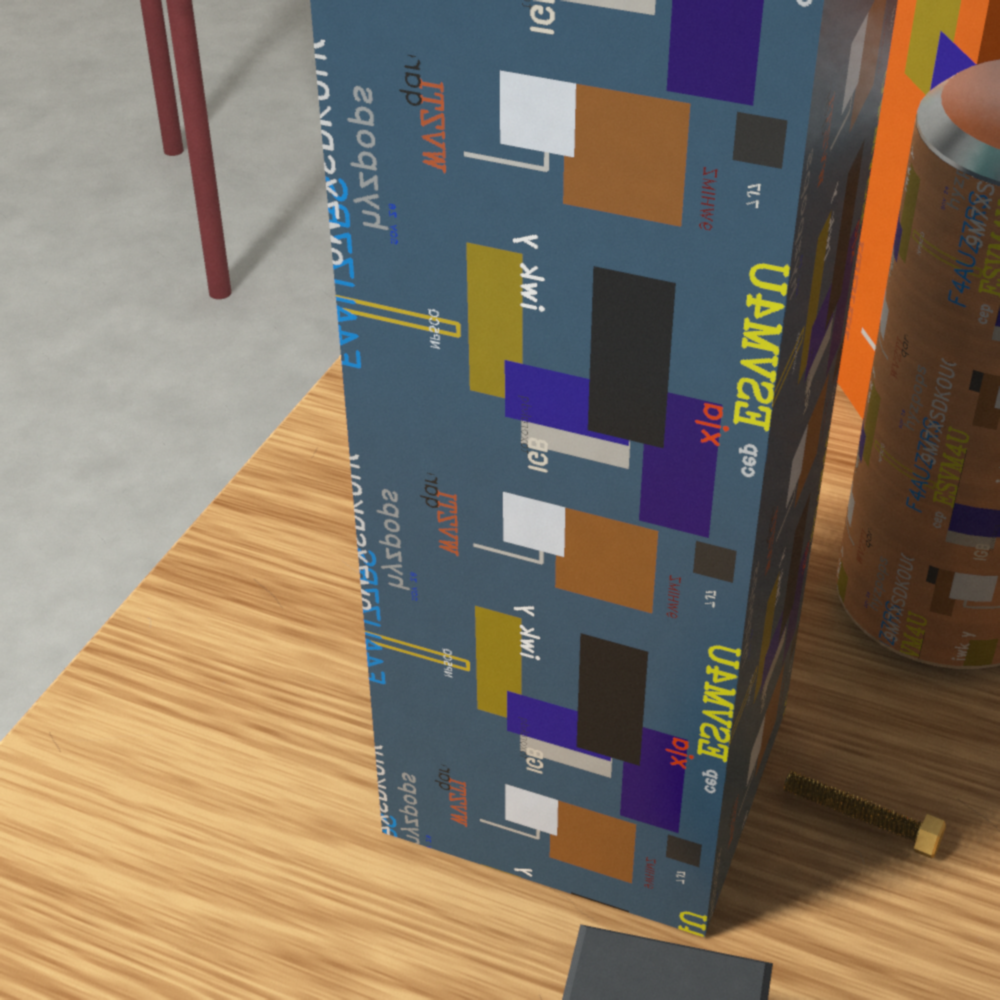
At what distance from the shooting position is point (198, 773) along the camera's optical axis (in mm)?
364

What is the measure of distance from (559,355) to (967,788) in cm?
16.7

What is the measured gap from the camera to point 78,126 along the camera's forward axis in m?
2.342

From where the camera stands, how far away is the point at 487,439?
26.7 cm

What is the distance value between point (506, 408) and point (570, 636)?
4.9 centimetres

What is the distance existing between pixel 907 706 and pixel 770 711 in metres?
0.050

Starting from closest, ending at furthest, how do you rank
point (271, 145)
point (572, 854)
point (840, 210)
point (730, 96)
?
point (730, 96) → point (840, 210) → point (572, 854) → point (271, 145)

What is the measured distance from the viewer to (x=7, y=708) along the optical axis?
4.876 feet

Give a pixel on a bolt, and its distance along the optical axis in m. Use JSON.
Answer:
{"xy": [870, 813], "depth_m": 0.348}

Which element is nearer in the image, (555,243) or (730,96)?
(730,96)

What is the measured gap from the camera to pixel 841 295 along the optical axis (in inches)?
11.35

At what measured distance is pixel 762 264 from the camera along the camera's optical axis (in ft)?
0.746

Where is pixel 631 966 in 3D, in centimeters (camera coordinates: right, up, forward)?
(2.3, -8.2, 28.5)

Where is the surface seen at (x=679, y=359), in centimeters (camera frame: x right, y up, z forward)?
(2.7, 2.1, 24.3)

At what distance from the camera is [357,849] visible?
348mm

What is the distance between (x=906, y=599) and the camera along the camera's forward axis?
1.226 ft

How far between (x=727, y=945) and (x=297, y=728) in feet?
0.360

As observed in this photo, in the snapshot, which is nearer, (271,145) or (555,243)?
(555,243)
